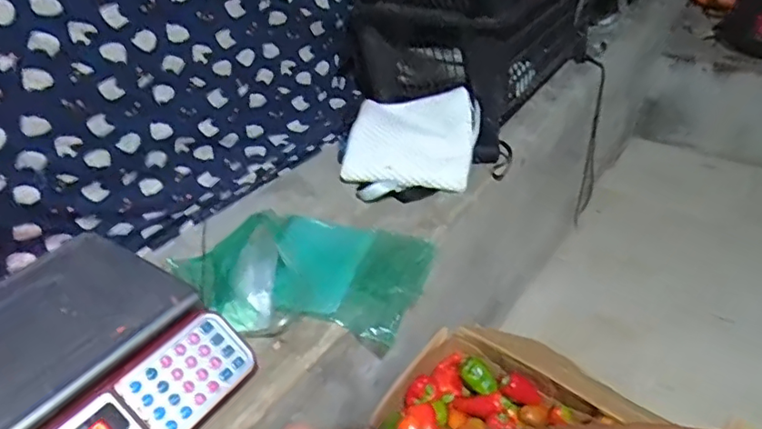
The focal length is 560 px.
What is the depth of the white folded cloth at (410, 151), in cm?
102.1
